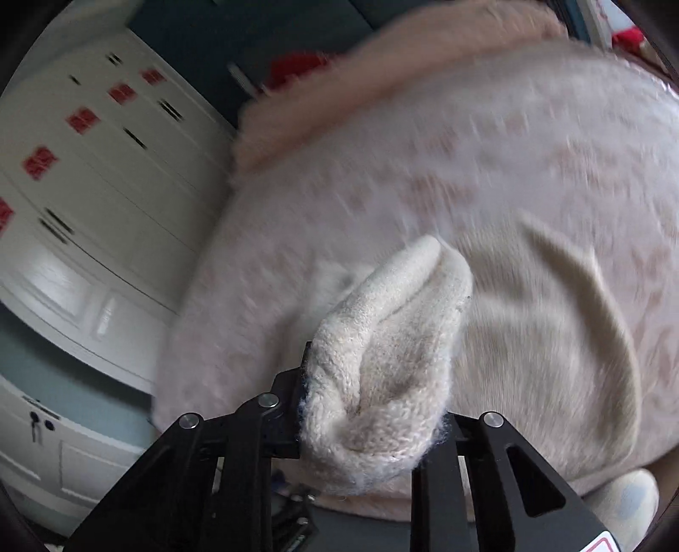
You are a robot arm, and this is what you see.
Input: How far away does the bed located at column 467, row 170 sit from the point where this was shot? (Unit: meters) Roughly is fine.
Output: 0.34 meters.
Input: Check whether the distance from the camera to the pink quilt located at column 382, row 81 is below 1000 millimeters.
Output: Yes.
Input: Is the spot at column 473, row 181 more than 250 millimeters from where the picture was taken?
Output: Yes.
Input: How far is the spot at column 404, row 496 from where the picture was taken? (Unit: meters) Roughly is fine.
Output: 0.18 meters.
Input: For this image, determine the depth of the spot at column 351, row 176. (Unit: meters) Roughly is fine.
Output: 0.51 meters.
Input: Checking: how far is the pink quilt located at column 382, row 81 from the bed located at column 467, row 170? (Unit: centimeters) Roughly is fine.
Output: 62 centimeters.
